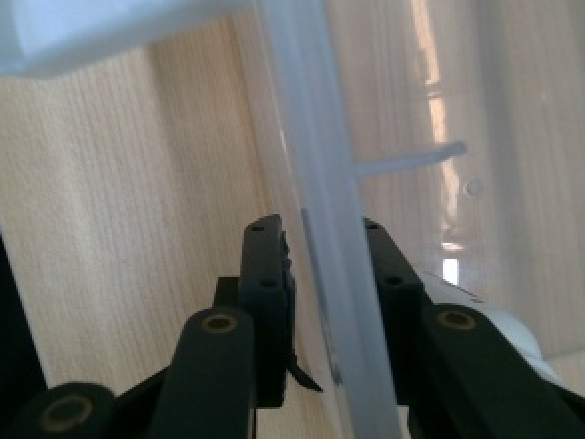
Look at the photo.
distance from the surface at x=353, y=67 to the surface at x=439, y=419?
Options: 0.21 metres | 0.11 metres | 0.06 metres
0.11 metres
Along the viewing direction, how far away is the surface at x=523, y=99?
Options: 0.15 metres | 0.33 metres | 0.71 metres
0.15 metres
Checking: how far is the surface at x=11, y=153 from my camera right now?
Options: 0.08 metres | 0.13 metres
0.13 metres
From where this photo was taken, how far away is the surface at x=439, y=419?
Options: 0.06 metres | 0.14 metres
0.06 metres
From this vantage point, how far off is the surface at x=375, y=111?
Options: 0.28 metres | 0.15 metres
0.15 metres
depth of the surface at x=139, y=121
Options: 0.22 metres | 0.08 metres | 0.35 metres | 0.14 metres
0.14 metres
distance camera the surface at x=473, y=259
Options: 0.04 metres | 0.16 metres | 0.08 metres
0.16 metres
